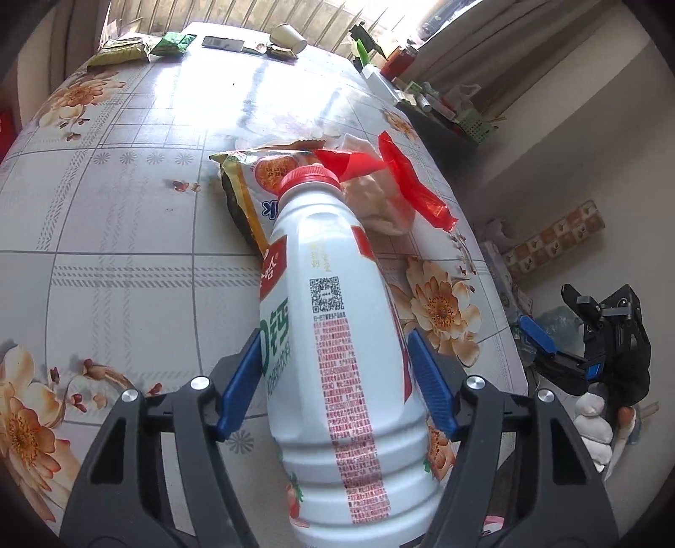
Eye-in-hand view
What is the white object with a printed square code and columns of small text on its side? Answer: A plastic bottle
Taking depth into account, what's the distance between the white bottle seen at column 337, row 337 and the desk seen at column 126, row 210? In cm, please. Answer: Approximately 15.2 cm.
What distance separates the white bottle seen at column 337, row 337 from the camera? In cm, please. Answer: Approximately 9.1 cm.
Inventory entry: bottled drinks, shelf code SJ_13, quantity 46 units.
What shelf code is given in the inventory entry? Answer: The shelf code is SJ_13.
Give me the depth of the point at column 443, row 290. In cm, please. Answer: Approximately 24.2 cm.
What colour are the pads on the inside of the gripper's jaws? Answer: The pads are blue.
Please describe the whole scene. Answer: A gripper with blue pads is around a white plastic bottle over a table with a tiled, floral cover. Behind the bottle are a snack packet and some red and clear plastic packaging, with more small items at the far end of the table. Another black and blue gripper is visible on the right, beside the table.
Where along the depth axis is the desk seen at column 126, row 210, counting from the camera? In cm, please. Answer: Approximately 12.1 cm.
